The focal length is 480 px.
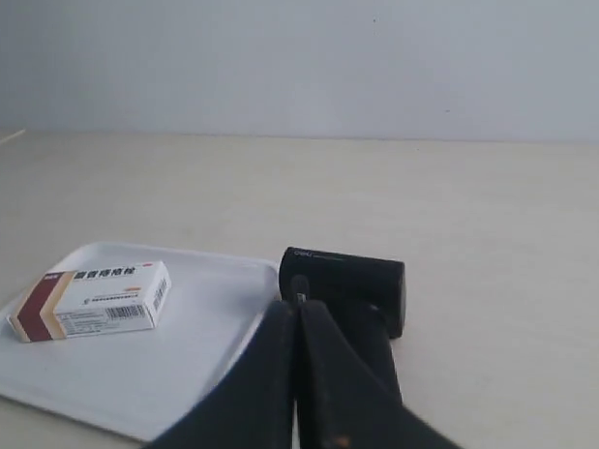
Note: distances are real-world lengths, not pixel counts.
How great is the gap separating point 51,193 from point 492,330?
626 mm

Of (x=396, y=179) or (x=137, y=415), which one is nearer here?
(x=137, y=415)

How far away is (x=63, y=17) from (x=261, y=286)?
0.641 meters

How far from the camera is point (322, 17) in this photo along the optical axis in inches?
24.55

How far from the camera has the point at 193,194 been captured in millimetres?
641

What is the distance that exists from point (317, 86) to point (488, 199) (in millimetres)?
299

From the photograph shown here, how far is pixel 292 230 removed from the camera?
528 millimetres

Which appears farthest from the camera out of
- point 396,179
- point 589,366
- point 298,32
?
point 298,32

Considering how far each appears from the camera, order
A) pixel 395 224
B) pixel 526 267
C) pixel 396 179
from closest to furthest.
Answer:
1. pixel 526 267
2. pixel 395 224
3. pixel 396 179

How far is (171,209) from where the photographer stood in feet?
2.010

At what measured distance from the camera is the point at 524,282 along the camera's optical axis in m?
0.411

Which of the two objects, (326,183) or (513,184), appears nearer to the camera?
(513,184)

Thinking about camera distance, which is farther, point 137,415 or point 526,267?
point 526,267

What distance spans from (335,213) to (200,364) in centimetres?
23.5

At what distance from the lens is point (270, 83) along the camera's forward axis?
0.716m

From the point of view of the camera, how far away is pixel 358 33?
24.37 inches

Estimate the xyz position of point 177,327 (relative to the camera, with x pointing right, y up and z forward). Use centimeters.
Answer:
(-10.8, -9.1, 42.6)

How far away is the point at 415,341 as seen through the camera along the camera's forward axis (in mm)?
373

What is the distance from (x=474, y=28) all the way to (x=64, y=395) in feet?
1.857

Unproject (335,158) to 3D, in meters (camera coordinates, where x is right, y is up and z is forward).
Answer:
(0.051, 0.094, 0.669)

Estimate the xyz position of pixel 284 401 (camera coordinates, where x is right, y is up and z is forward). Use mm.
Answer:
(-2, -28, 77)

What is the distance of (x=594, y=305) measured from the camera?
1.242 feet

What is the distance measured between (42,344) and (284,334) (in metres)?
0.413
